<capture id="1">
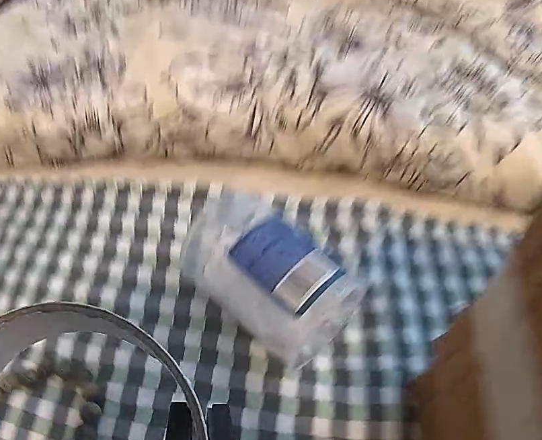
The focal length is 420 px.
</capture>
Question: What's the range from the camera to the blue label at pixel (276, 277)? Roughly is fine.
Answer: From where the picture was taken, the blue label at pixel (276, 277) is about 8 inches away.

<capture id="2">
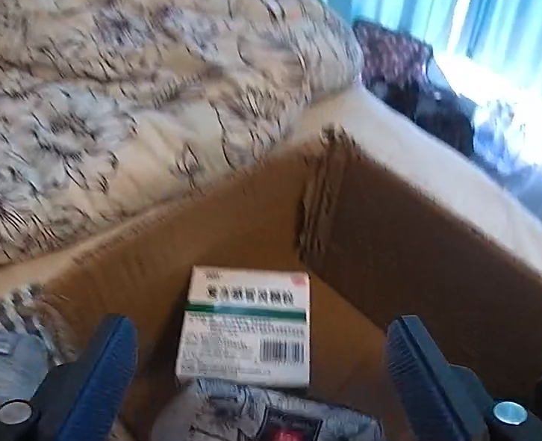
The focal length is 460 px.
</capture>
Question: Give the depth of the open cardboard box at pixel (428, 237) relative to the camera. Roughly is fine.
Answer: The open cardboard box at pixel (428, 237) lies at roughly 11 inches from the camera.

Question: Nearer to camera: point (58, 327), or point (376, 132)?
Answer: Between point (58, 327) and point (376, 132), the one that comes first in depth is point (58, 327).

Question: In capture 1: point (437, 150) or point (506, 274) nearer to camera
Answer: Comparing how far point (437, 150) and point (506, 274) are from the camera, the nearer is point (506, 274).

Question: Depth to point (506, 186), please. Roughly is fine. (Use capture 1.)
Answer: The depth of point (506, 186) is 12 inches.

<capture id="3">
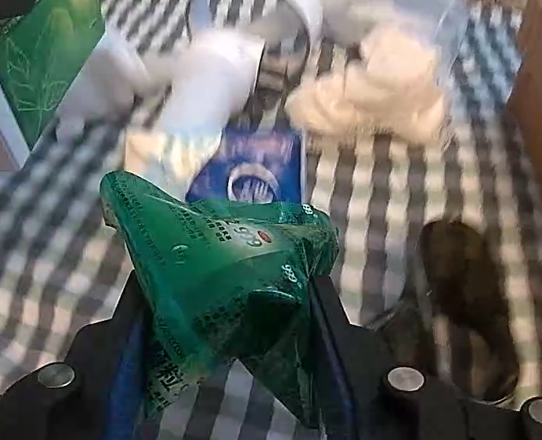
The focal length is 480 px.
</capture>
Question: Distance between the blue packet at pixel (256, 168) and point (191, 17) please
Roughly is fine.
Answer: The estimated distance from point (191, 17) to the blue packet at pixel (256, 168) is 5 inches.

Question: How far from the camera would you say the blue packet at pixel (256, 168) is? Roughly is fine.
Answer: The blue packet at pixel (256, 168) appears at a camera distance of 7 inches.

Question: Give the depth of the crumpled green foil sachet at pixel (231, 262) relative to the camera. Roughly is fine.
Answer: Measured from the camera, the crumpled green foil sachet at pixel (231, 262) is 4 inches away.

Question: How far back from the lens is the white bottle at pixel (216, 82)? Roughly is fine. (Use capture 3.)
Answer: Judging by eye, the white bottle at pixel (216, 82) is 9 inches from the camera.

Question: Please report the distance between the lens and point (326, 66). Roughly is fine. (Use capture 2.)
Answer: Judging by eye, point (326, 66) is 20 inches from the camera.

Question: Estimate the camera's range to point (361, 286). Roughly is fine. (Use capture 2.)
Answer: Seen from the camera, point (361, 286) lies at a depth of 14 inches.

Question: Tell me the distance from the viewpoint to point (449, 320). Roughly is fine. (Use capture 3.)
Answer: The camera is separated from point (449, 320) by 7 inches.

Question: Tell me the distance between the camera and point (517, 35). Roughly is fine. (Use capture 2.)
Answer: In camera coordinates, point (517, 35) has a depth of 72 inches.

